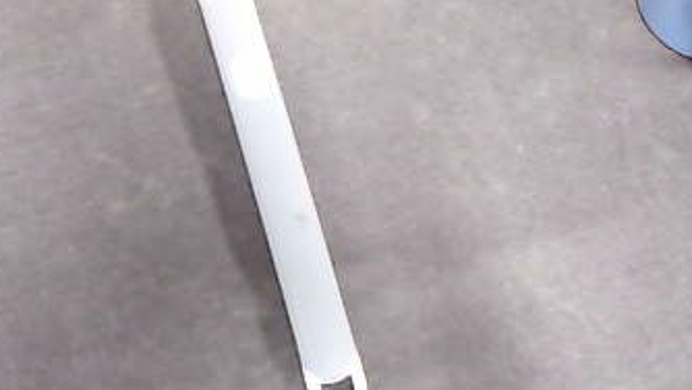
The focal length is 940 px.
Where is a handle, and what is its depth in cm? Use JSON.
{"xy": [326, 349], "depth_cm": 30.6}
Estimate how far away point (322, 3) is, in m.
0.37
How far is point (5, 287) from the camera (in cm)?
30.4
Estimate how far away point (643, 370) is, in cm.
33.6
